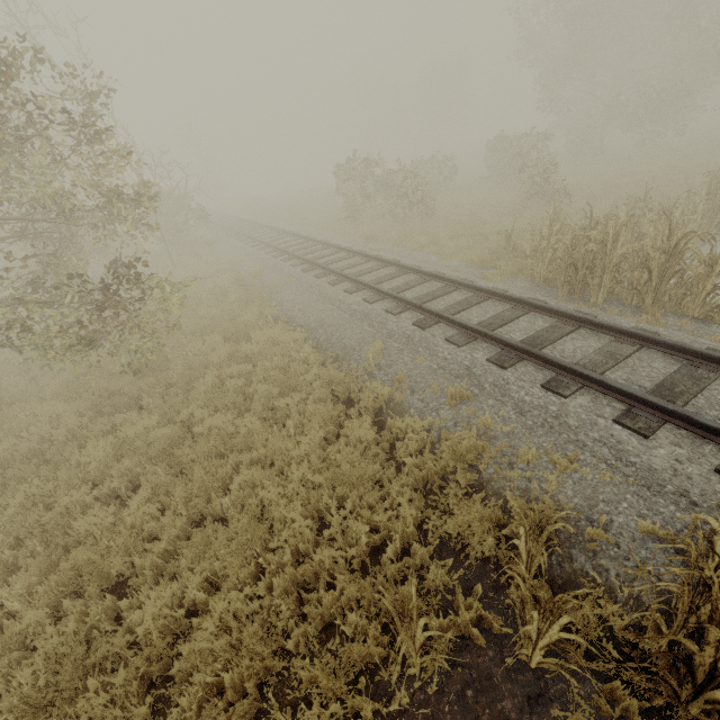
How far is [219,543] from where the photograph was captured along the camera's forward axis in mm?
4355

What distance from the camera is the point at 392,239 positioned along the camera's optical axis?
15781mm

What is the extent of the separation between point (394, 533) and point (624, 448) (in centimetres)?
294

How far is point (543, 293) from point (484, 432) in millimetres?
4997

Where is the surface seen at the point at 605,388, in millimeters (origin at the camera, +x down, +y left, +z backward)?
(402, -3443, -5043)

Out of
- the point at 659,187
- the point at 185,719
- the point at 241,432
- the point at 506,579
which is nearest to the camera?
the point at 185,719

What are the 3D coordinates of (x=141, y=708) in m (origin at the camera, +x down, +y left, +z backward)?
(2.98, 1.87, -3.08)

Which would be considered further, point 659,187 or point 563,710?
point 659,187

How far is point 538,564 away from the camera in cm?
371

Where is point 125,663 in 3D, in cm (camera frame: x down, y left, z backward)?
(314, 243, -373)

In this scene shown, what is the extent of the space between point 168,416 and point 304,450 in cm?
323

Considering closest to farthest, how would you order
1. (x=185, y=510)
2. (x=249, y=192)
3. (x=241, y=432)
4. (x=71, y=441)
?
(x=185, y=510)
(x=241, y=432)
(x=71, y=441)
(x=249, y=192)

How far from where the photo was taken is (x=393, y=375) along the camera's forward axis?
628 centimetres

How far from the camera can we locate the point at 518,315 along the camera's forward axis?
731cm

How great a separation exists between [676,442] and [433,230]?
12.9m

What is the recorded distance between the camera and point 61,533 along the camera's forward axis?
4.98 metres

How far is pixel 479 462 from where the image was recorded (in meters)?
4.74

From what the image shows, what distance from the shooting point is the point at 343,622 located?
150 inches

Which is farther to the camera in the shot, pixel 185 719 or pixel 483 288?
pixel 483 288

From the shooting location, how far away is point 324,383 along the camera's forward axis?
6.88m

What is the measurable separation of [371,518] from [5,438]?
7588mm

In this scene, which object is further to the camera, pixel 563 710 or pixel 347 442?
pixel 347 442

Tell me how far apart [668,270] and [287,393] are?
7531mm
